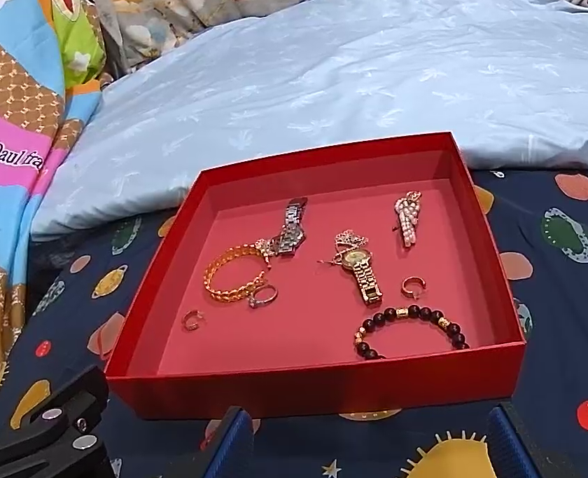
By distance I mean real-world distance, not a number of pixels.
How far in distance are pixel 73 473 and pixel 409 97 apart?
49.8cm

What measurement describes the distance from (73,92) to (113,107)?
0.14 m

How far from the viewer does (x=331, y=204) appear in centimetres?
40.4

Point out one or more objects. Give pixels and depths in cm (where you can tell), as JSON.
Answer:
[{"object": "gold watch", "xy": [364, 270], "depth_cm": 31.3}, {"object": "dark bead bracelet", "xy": [414, 329]}, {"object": "gold bangle", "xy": [232, 275]}, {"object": "ring", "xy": [262, 294]}, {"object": "pearl clip", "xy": [408, 216], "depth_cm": 34.4}, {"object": "light blue quilt", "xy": [402, 80], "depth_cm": 54.4}]

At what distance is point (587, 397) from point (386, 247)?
0.19m

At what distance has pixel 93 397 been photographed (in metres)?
0.14

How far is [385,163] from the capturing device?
1.294 feet

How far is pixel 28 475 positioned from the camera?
82 mm

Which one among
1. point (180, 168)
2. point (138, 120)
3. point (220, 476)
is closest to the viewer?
point (220, 476)

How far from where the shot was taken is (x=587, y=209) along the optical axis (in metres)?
0.32

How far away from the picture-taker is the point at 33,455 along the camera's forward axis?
89mm

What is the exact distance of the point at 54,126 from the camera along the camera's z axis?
2.164 feet

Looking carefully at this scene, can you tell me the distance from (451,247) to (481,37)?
1.856 feet

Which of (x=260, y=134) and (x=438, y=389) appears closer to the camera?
(x=438, y=389)

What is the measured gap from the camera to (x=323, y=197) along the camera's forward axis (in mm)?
415

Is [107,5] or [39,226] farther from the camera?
[107,5]

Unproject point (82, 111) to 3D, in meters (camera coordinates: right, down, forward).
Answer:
(-0.423, -0.262, 0.765)

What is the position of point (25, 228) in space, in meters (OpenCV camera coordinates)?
(-0.363, -0.029, 0.504)
